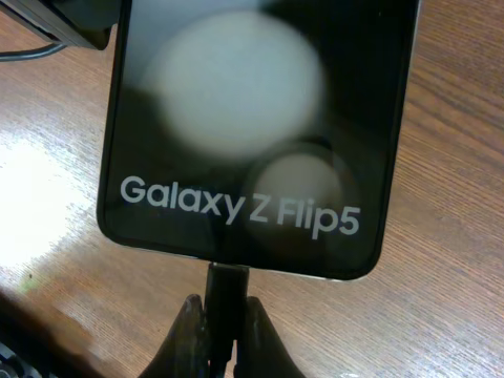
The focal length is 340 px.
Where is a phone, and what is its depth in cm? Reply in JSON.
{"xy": [259, 82], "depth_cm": 7.9}
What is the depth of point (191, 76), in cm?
8.0
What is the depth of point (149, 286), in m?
0.29
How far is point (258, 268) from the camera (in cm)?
8.1
